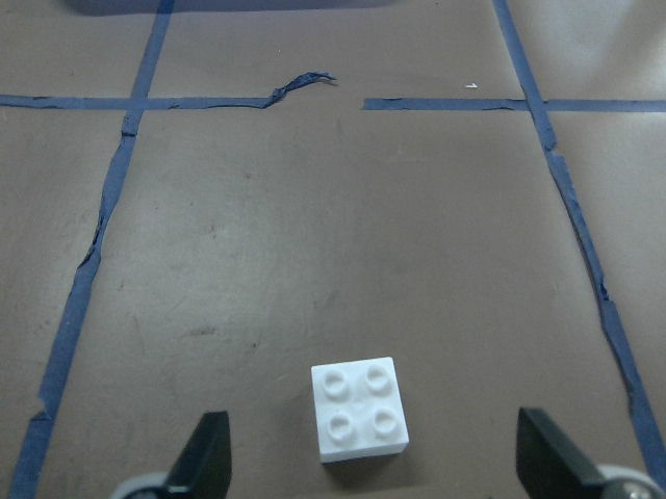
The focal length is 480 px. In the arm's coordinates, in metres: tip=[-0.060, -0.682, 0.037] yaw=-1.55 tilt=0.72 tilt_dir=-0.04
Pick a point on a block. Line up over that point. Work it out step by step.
Block: at (361, 423)
Going straight down, the gripper lands at: (367, 432)
Offset right in the picture ≈ -0.002 m
Offset up in the picture ≈ 0.003 m
Picture right, in the arm's axes = (cos(yaw), sin(yaw)) = (cos(-1.55), sin(-1.55)) = (0.021, -1.000)
Picture up, in the arm's axes = (-sin(yaw), cos(yaw)) = (1.000, 0.021)
Move = offset right × picture right + offset up × picture up = -0.002 × (0.021, -1.000) + 0.003 × (1.000, 0.021) = (0.003, 0.002) m
Target = tip + move = (-0.060, -0.682) + (0.003, 0.002) = (-0.057, -0.680) m
Length of the move = √(0.003² + 0.002²) = 0.004 m
Lined up before the move (within 0.02 m)? 0.004 < 0.02, so yes
